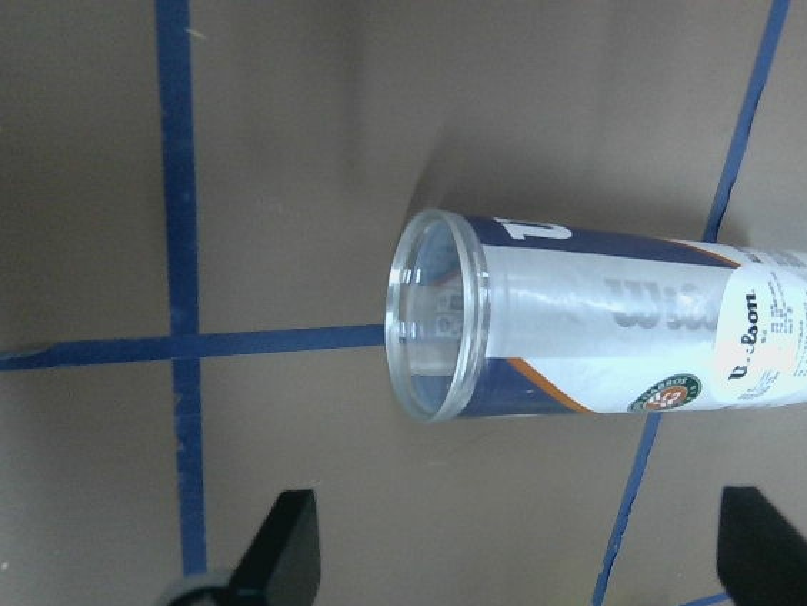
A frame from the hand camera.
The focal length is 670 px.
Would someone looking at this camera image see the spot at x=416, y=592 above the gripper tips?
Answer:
No.
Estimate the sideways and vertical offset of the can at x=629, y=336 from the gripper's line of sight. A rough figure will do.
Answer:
Right 4 centimetres, up 2 centimetres.
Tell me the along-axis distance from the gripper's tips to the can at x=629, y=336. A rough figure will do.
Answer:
Roughly 9 centimetres.
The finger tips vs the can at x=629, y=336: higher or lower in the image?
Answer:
Lower.
